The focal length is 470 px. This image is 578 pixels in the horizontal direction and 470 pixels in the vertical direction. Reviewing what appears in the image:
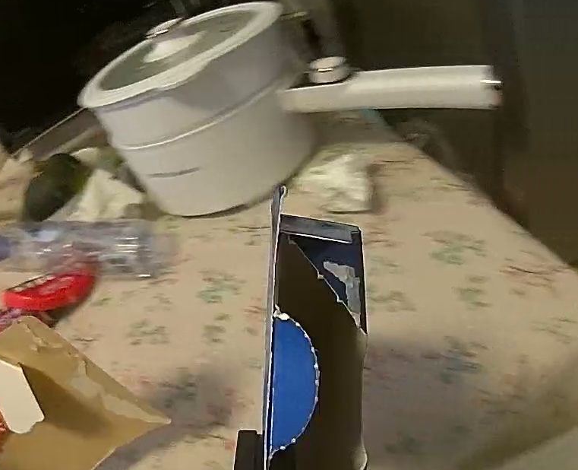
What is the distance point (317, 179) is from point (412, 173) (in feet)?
0.34

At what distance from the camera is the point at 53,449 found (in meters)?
0.26

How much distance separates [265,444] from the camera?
0.342 feet

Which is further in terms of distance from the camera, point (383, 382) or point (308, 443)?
point (383, 382)

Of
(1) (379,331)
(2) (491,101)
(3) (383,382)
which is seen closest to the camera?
(3) (383,382)

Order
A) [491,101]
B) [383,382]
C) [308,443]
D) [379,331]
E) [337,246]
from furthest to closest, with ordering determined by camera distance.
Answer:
1. [491,101]
2. [379,331]
3. [383,382]
4. [337,246]
5. [308,443]

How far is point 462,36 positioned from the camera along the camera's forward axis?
0.49 m

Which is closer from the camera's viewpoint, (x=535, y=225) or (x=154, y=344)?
(x=154, y=344)

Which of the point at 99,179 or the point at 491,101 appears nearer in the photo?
the point at 491,101

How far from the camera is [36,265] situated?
1.608ft

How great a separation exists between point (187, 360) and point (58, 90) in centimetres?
45.5

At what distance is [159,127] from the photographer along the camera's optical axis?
43.1 centimetres

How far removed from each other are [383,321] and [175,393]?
177mm

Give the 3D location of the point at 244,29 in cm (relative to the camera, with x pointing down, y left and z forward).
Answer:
(-20.2, 4.0, 42.4)

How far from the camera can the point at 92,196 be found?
0.50 meters

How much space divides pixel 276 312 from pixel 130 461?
0.929 feet

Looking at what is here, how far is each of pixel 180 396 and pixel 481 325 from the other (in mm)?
241

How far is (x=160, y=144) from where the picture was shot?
0.44 metres

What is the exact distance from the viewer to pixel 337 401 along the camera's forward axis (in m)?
0.12

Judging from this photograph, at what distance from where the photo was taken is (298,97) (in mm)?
461

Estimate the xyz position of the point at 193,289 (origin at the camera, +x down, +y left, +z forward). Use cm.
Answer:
(5.2, 9.3, 44.6)

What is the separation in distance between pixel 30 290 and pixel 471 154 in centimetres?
59.2

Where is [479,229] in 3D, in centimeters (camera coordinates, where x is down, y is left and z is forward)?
(-1.0, -16.4, 38.3)
